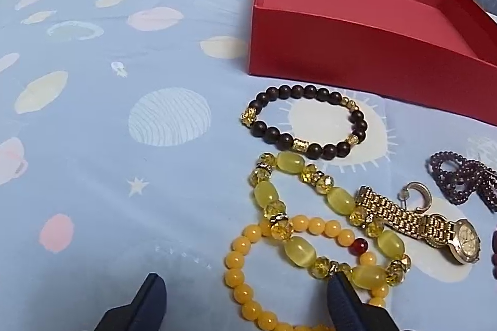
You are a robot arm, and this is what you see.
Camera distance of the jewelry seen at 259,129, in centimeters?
The distance from the camera to the jewelry seen at 259,129 is 16.3cm.
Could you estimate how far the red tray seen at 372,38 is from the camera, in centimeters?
Measured from the camera, the red tray seen at 372,38 is 15.8cm away.
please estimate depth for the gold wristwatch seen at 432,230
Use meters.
Along the camera's viewing axis, the gold wristwatch seen at 432,230 is 0.134m out.
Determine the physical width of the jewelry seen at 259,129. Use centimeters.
The true width of the jewelry seen at 259,129 is 6.7cm.
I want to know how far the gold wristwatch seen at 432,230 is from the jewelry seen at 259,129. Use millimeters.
The distance from the gold wristwatch seen at 432,230 to the jewelry seen at 259,129 is 101mm.
